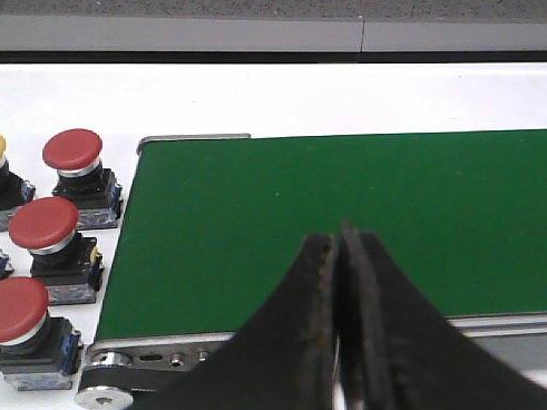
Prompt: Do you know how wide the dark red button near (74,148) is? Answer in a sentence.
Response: The width of the dark red button near (74,148) is 37mm.

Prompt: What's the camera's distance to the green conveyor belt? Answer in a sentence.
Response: From the lens, the green conveyor belt is about 354mm away.

